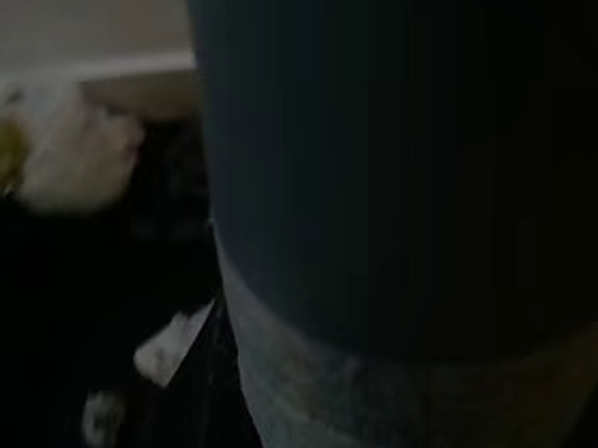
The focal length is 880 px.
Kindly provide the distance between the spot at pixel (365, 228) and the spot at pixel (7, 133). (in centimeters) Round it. about 78 centimeters
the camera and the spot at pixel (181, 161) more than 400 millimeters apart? yes
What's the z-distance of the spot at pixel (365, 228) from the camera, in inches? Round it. about 2 inches
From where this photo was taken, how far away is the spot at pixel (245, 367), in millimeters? about 65 millimeters
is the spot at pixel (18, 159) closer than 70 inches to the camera yes
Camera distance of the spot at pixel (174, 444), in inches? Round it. about 3 inches
